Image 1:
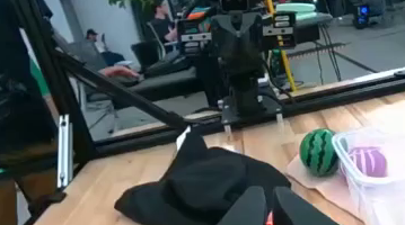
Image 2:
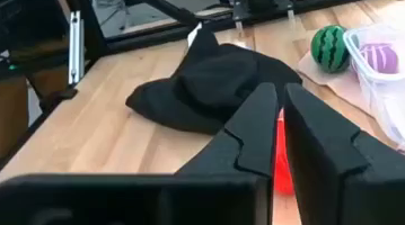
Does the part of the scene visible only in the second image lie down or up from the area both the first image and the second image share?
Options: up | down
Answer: down
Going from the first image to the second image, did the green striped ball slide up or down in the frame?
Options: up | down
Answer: up
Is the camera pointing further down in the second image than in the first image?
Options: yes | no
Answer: yes
